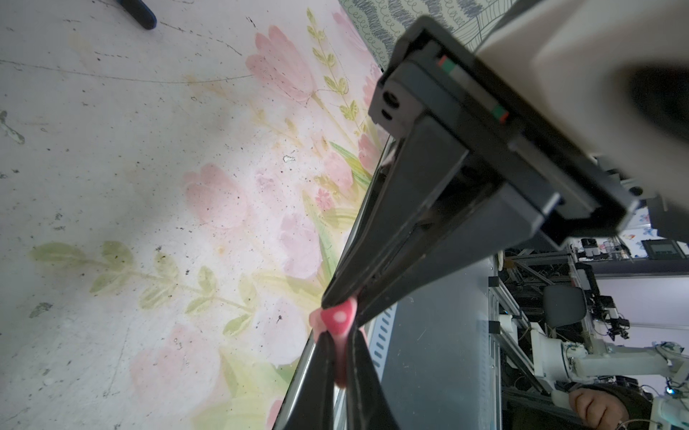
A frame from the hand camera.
### Is the sixth pig at (337, 320) more distant from the camera than 20 cm? Reply YES or NO.
NO

### Is the surface at (254, 181) more distant from the camera than 36 cm? Reply YES or NO.
NO

### Is the surface at (191, 405) more distant from the camera than 40 cm? Reply YES or NO.
NO

